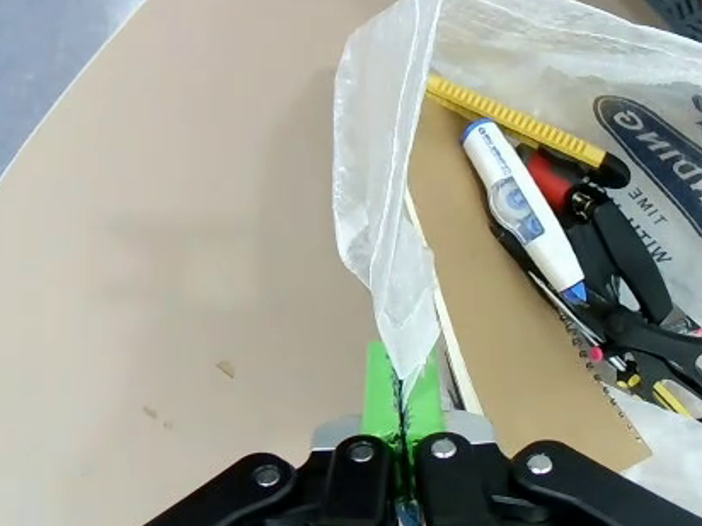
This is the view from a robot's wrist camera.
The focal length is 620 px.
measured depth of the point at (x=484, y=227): 12.1 inches
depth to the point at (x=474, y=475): 3.9 inches
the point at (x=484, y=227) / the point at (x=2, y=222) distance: 11.8 inches
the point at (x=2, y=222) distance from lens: 14.1 inches
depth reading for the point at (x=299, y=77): 14.1 inches
